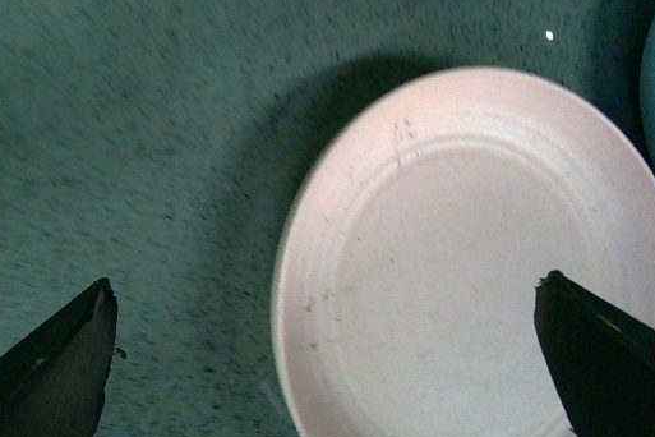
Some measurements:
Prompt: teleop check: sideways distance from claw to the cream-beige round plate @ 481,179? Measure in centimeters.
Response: right by 9.9 cm

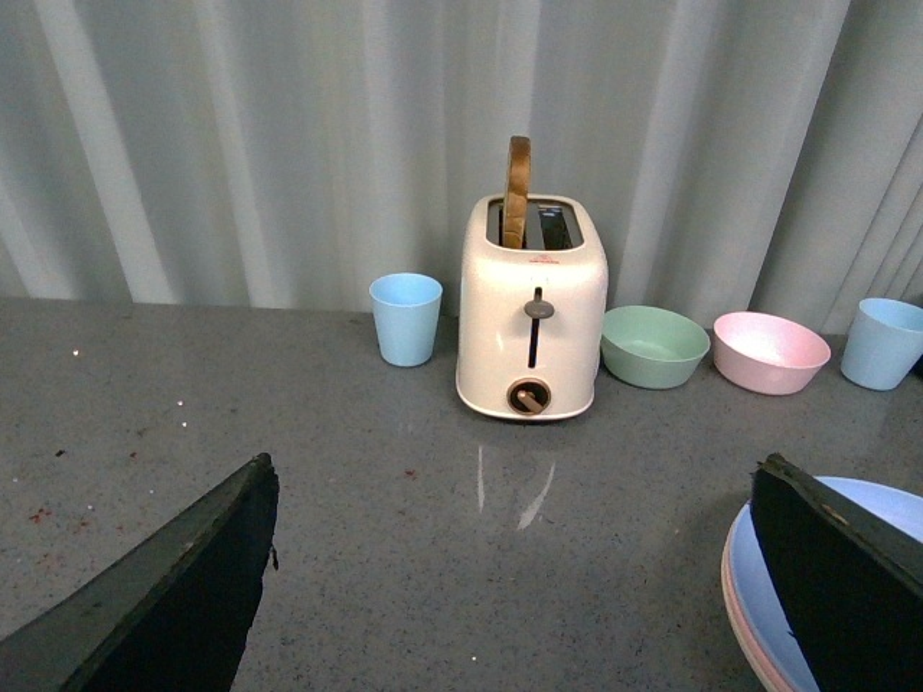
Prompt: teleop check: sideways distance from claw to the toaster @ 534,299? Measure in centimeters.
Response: right by 5.2 cm

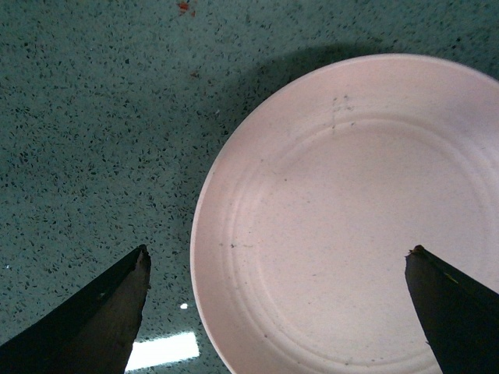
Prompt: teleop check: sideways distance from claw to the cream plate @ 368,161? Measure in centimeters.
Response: right by 6.6 cm

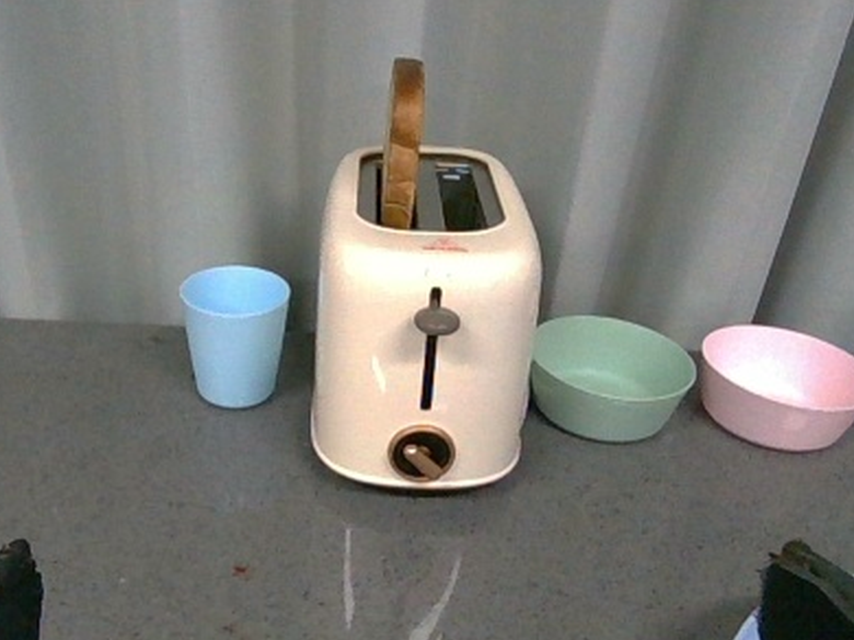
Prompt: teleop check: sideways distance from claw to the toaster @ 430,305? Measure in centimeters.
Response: right by 5.2 cm

